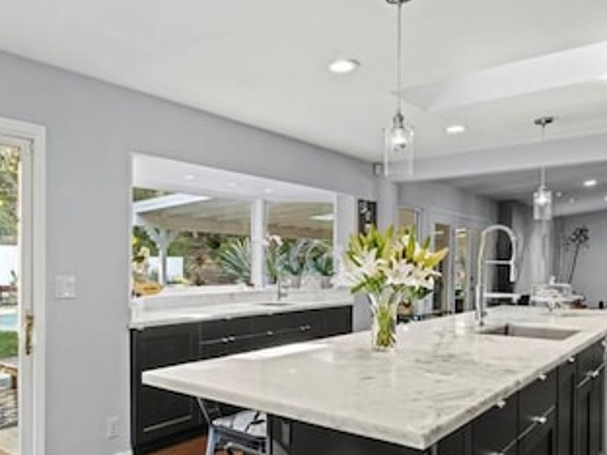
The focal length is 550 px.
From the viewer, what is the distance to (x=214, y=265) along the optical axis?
514cm

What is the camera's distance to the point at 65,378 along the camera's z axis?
3.02 m

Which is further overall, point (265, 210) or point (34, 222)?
point (265, 210)

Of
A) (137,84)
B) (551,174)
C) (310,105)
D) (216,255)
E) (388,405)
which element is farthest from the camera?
(551,174)

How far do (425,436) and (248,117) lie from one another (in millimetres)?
3604

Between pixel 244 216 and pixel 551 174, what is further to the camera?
pixel 551 174

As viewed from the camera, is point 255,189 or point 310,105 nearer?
point 310,105

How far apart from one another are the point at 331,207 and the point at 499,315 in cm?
255

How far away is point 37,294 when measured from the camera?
115 inches

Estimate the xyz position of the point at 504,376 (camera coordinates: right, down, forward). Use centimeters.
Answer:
(65, 50, 191)

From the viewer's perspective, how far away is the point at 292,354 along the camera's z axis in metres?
2.31

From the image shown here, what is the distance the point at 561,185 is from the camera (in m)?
9.31

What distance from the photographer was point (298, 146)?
544 cm

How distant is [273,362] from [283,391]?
1.61ft

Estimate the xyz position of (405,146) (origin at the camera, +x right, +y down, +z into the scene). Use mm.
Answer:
(457, -369, 2748)

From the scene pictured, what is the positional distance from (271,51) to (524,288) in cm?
1057

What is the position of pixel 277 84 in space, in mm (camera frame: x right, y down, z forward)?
(-200, -931, 3754)

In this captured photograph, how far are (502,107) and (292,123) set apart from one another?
1.60 m

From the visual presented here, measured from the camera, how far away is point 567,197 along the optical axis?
427 inches

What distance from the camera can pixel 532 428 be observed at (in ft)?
6.98

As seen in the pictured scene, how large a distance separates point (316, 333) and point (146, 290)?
179 cm

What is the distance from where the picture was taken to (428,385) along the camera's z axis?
177 centimetres

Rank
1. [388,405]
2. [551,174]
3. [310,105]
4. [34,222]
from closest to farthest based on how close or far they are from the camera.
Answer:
[388,405], [34,222], [310,105], [551,174]
